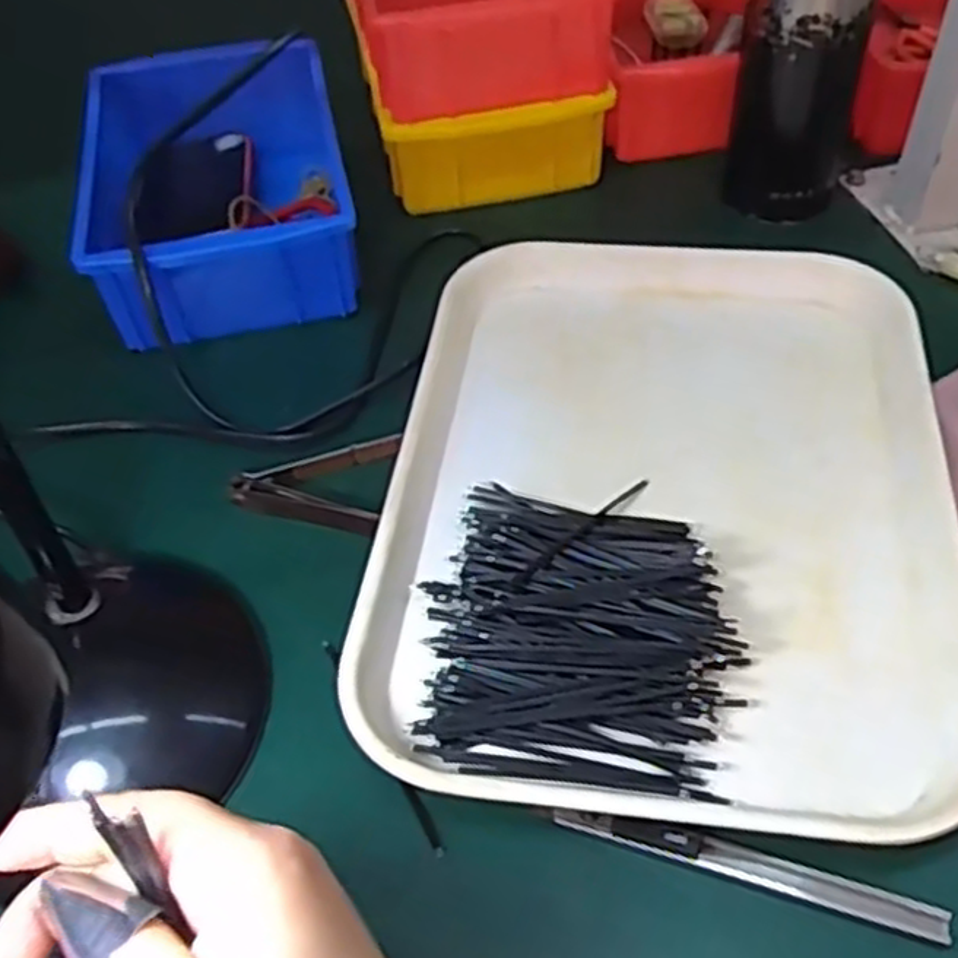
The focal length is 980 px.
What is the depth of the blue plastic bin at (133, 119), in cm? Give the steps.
Edge pixels: (213, 45), (213, 339)
Real span ~ 15.9 cm
Apparent span = 339 - 45 = 294 px
Depth = focal length * real span / apparent span = 980 * 15.9 / 294 = 53.0 cm
